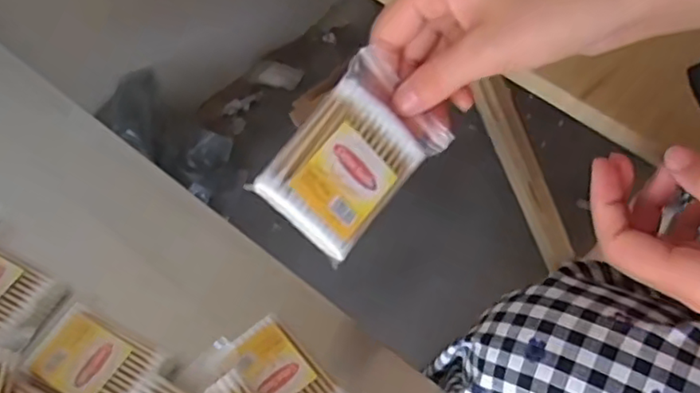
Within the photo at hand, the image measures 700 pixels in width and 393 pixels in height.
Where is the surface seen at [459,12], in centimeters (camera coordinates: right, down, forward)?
(5.0, -8.4, 28.3)

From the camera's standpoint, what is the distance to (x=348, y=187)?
293 mm

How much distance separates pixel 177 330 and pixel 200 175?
58.4 cm

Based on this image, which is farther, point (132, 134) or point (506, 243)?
point (506, 243)

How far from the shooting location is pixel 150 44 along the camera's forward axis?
116.6 centimetres

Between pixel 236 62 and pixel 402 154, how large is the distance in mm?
940

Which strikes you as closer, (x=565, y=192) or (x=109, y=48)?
(x=565, y=192)

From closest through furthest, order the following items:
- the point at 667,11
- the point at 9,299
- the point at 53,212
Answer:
the point at 667,11
the point at 9,299
the point at 53,212

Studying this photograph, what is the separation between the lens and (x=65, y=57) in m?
1.166

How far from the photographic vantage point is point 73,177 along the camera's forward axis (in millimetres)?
444

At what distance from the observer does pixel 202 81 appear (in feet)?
3.964

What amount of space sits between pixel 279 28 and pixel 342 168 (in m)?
0.892

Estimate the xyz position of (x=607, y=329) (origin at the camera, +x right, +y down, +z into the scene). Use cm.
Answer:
(12.0, 6.2, 28.7)

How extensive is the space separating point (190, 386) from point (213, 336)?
0.160 feet

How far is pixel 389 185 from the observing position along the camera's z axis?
304 millimetres

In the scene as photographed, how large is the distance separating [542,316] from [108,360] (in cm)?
24.1

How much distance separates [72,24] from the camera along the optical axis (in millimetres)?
1142

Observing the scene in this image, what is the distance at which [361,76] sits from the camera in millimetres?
307

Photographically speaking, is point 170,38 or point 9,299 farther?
point 170,38

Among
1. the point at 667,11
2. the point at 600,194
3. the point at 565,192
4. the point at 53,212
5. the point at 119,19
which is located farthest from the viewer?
the point at 119,19

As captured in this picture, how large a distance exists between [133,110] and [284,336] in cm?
65.3

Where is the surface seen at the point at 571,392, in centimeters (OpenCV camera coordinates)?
(10.1, 8.9, 27.9)

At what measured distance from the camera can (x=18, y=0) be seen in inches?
43.63
